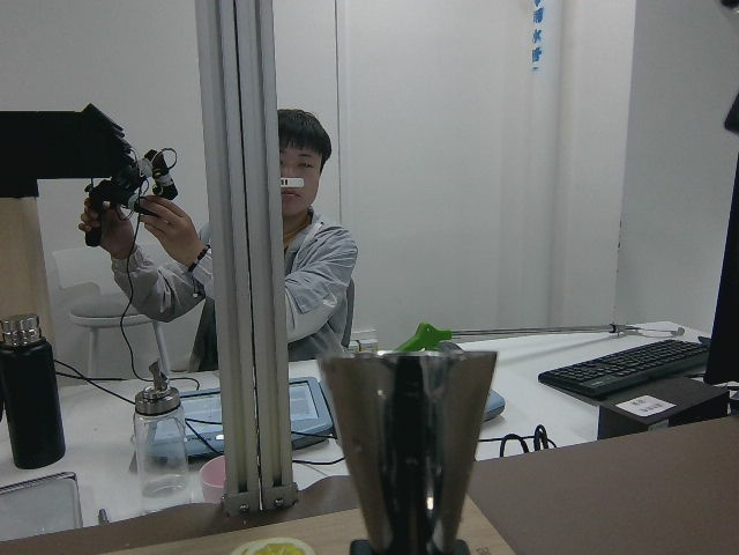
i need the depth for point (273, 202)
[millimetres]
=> 470 mm
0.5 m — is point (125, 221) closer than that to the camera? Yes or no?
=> no
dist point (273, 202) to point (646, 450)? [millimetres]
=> 507 mm
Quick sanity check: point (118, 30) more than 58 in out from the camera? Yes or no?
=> yes
